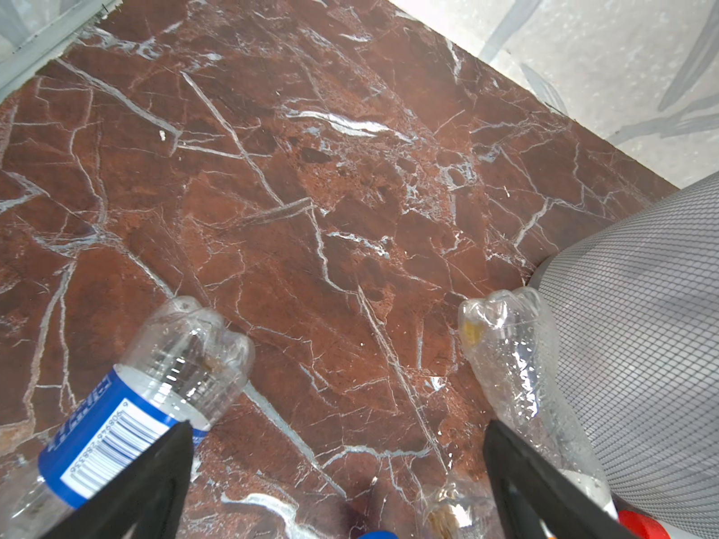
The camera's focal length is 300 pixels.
the bottle located at (178, 377) horizontal offset from tool tip	left by 7.4 cm
camera range to the bottle located at (178, 377)	14.4 cm
